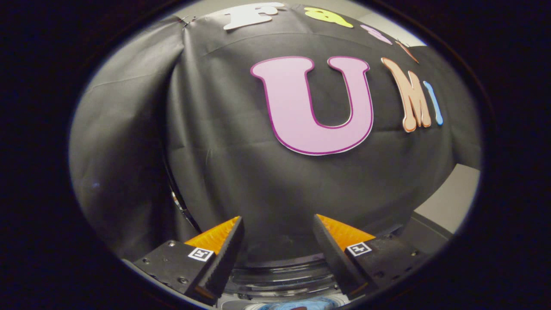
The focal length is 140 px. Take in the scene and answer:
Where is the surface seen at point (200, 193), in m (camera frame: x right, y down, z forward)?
(-0.185, 0.090, 0.292)

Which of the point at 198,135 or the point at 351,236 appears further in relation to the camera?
the point at 198,135

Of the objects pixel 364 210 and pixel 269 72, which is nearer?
pixel 269 72

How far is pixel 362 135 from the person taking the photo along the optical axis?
28.5 cm

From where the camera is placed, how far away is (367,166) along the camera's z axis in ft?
0.99

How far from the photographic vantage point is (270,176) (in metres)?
0.30

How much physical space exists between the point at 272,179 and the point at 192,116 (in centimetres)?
24.4

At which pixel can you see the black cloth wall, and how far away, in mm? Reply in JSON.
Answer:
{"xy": [241, 163], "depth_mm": 295}

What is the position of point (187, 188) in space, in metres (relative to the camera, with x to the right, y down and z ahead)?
(-0.213, 0.075, 0.277)

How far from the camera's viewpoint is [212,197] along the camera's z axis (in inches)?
11.85

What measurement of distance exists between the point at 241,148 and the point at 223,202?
6.13 inches

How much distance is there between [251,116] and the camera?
0.28 m

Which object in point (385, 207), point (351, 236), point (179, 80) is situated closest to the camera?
point (351, 236)

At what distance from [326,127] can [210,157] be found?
264 mm

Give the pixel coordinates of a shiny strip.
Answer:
(177,202)

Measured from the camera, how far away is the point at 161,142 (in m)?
0.24

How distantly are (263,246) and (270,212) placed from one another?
14.0 centimetres

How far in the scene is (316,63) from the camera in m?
0.24

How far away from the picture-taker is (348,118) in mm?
278
